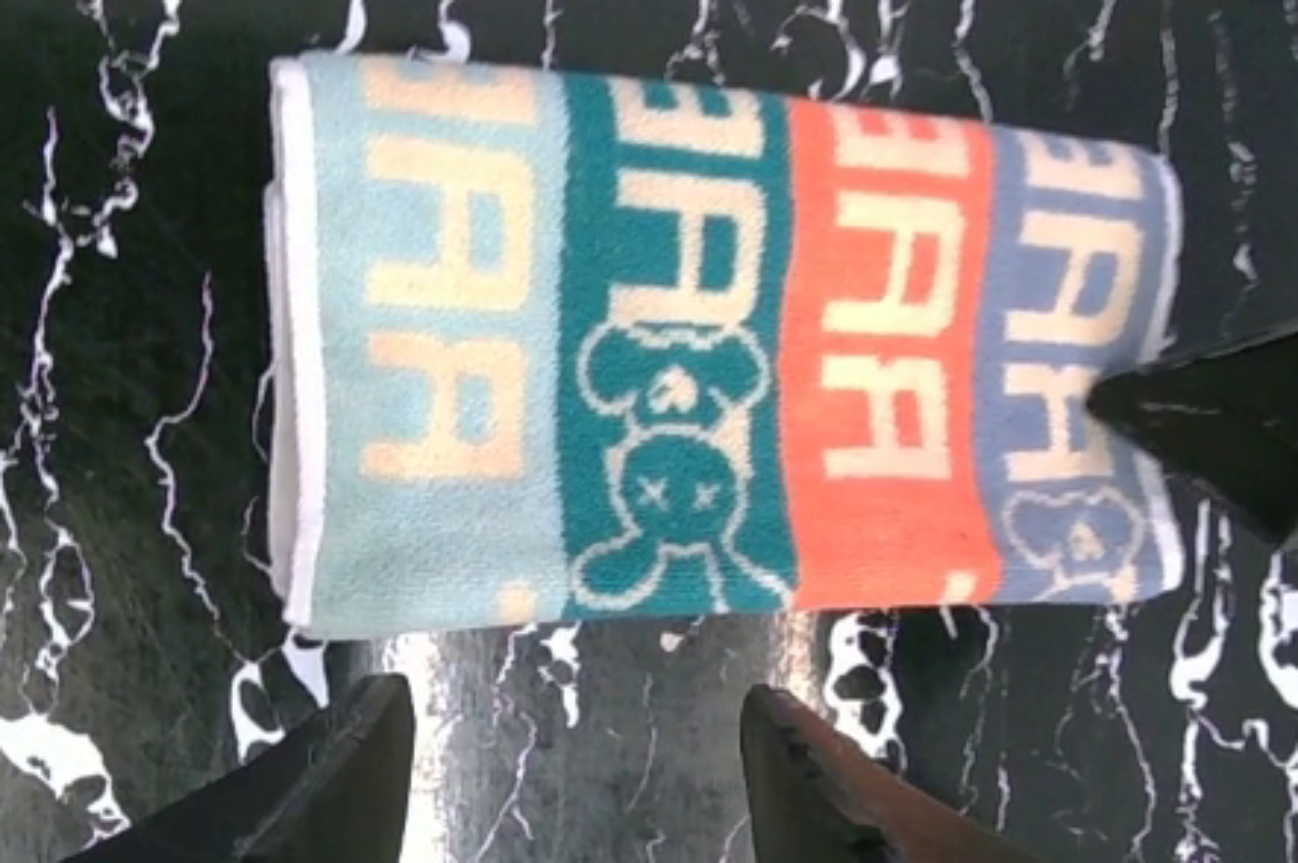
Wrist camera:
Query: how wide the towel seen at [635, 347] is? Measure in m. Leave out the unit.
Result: 0.130
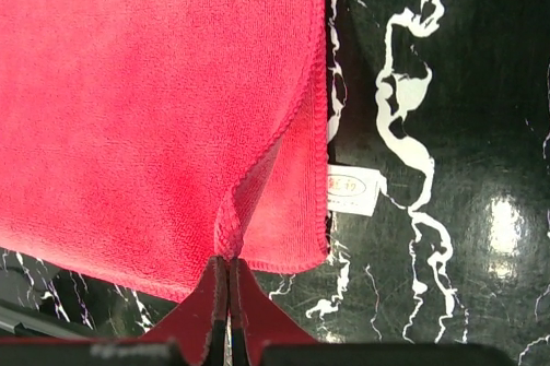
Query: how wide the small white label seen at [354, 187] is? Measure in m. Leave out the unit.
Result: 0.025
